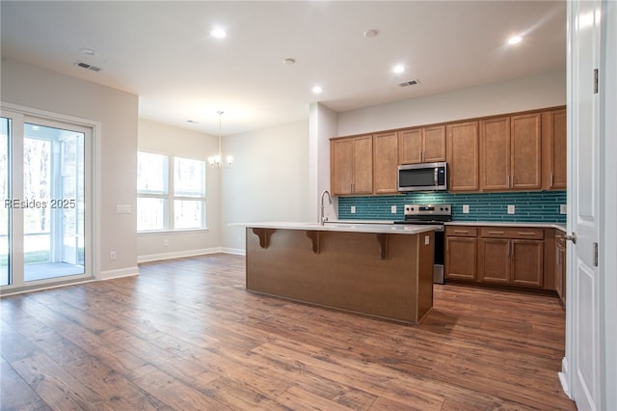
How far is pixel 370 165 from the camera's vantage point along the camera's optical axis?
5.58 m

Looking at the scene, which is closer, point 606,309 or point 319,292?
point 606,309

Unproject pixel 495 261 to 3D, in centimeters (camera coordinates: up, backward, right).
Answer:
(-78, -430, 258)

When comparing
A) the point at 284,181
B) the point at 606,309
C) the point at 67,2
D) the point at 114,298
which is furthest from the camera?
the point at 284,181

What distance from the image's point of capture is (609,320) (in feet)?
3.74

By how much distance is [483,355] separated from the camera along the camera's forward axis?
7.63 ft

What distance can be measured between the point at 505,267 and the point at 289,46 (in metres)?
4.03

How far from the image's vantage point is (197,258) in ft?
23.4

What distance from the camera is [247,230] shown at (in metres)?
4.20

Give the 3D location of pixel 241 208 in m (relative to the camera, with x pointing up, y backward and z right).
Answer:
(-0.08, -7.78, -1.68)

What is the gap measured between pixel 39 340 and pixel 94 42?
10.5 ft

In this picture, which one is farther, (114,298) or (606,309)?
(114,298)

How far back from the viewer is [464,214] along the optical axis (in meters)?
5.03

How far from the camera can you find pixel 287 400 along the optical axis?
1.76 metres

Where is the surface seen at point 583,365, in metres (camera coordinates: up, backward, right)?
(-0.78, -1.52, 1.34)

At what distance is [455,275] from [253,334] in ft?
10.6

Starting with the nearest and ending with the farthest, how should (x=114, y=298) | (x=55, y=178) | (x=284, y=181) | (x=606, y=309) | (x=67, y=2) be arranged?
(x=606, y=309)
(x=67, y=2)
(x=114, y=298)
(x=55, y=178)
(x=284, y=181)

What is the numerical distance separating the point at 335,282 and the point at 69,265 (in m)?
4.24

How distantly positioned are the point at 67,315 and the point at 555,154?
20.1 feet

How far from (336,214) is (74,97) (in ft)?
15.5

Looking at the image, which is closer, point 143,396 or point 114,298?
point 143,396

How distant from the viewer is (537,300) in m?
3.82

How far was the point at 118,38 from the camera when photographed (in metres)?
3.52
